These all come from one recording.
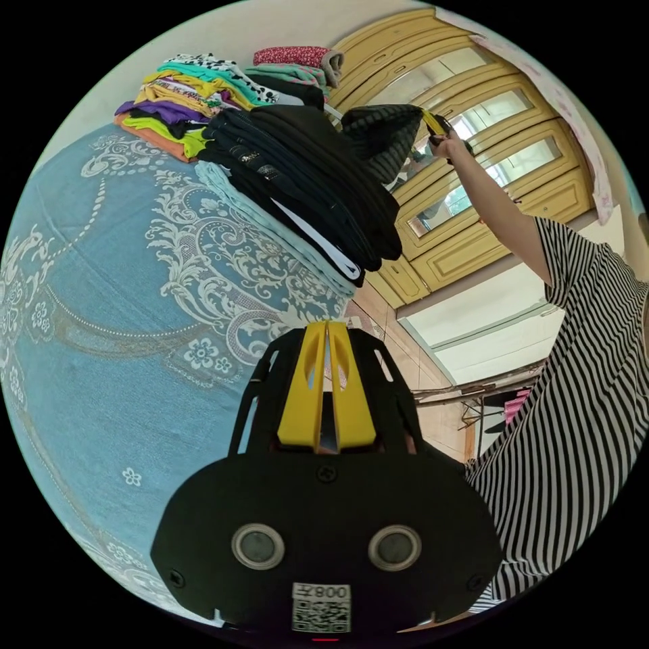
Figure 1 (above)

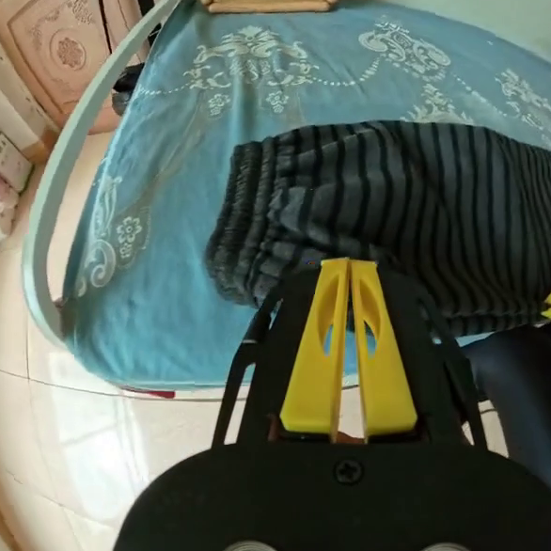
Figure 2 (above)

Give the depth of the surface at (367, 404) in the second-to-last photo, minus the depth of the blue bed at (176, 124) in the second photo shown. -433 millimeters.
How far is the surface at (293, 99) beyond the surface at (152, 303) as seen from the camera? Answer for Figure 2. 89 millimeters.
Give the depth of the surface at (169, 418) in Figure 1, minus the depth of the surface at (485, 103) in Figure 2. -285 millimeters.
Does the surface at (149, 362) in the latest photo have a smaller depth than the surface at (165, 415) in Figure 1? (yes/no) No.
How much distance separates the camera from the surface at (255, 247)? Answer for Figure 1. 417 millimeters.
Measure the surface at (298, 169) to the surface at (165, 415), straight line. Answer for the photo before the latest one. 527 millimeters.
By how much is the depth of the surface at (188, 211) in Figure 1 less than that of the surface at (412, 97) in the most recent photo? 165 millimeters.
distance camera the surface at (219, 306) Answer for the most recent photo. 395 millimeters.
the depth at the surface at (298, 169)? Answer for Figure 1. 326 millimeters.
